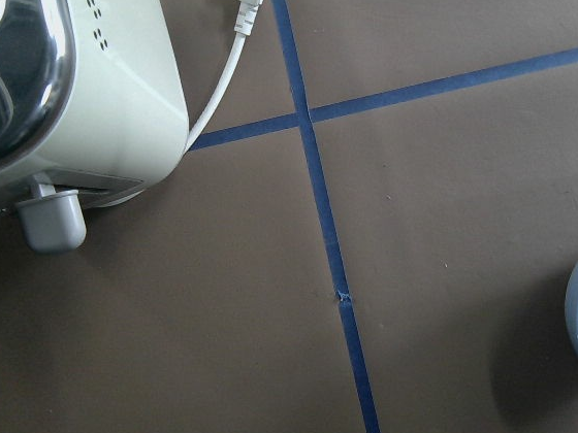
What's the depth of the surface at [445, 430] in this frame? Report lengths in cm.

Its depth is about 34 cm.

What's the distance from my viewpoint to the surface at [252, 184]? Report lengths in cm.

The depth is 35 cm.

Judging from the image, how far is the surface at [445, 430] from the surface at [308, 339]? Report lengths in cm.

Approximately 12 cm.

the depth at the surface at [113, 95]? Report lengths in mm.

Looks like 216 mm.

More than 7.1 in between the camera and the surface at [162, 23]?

Yes.

